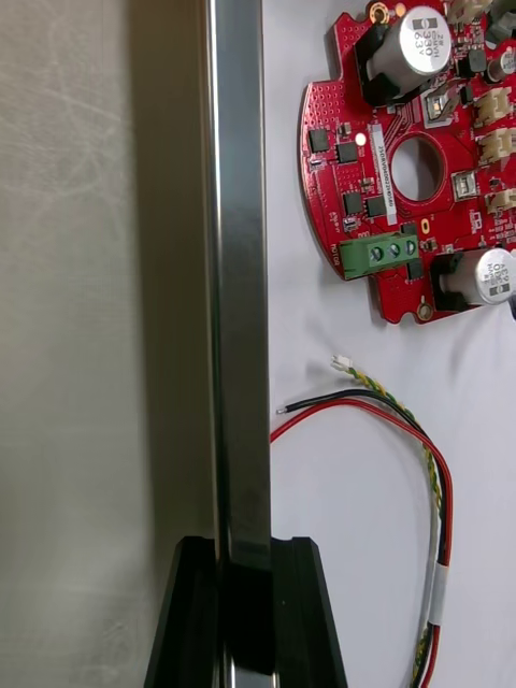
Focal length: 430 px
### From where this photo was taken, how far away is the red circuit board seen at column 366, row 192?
12.7 centimeters or so.

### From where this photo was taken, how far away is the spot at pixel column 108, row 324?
9.6 centimeters or so.

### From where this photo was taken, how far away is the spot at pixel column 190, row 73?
9.9 centimeters or so.

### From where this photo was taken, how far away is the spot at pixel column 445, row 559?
16.4 centimeters or so.

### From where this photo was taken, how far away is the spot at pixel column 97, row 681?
10.2 centimeters or so.

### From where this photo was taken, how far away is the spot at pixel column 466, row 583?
17.4 centimeters or so.

